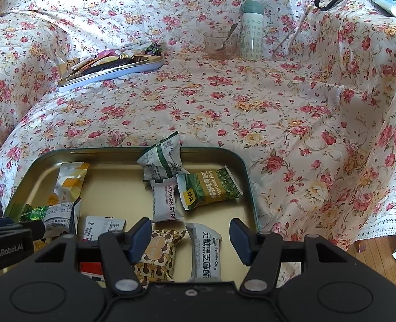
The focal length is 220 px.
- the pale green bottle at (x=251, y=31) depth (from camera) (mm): 537
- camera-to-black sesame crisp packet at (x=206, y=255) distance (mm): 187
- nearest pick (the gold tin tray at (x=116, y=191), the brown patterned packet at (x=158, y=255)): brown patterned packet
